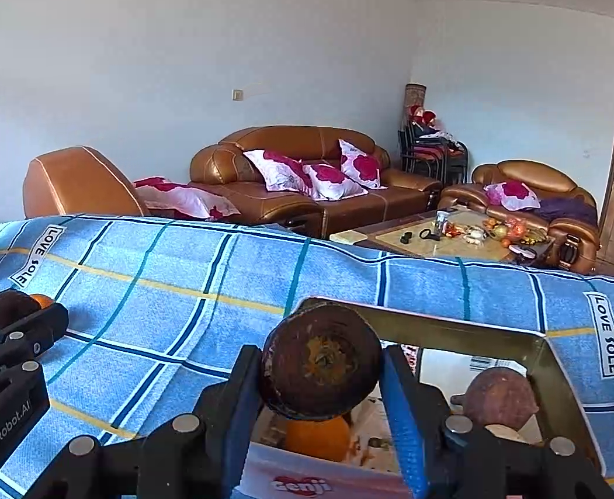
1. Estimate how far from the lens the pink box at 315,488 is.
0.14 m
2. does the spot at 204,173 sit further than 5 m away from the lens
No
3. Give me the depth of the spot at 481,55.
3.49 m
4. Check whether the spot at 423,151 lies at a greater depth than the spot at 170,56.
Yes
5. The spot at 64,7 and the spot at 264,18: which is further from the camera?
The spot at 264,18
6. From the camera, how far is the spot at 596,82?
2.65 m
